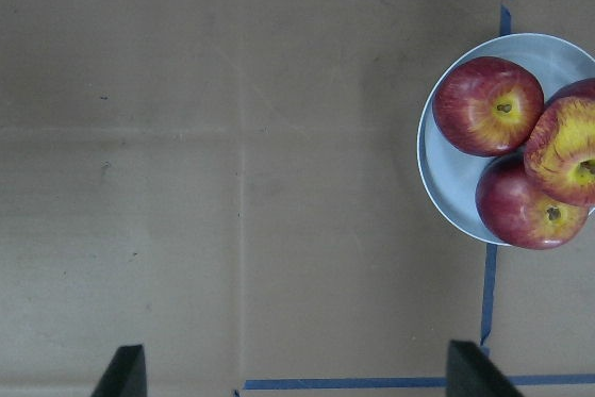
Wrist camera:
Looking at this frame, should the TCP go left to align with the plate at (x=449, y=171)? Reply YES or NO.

NO.

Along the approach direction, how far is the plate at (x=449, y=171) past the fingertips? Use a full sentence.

In the gripper's forward direction, the gap from the tips to the plate at (x=449, y=171) measures 11.2 inches.

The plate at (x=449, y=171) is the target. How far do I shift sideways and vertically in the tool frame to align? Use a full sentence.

The gripper should go 6.2 inches to the right and 1.3 inches up.

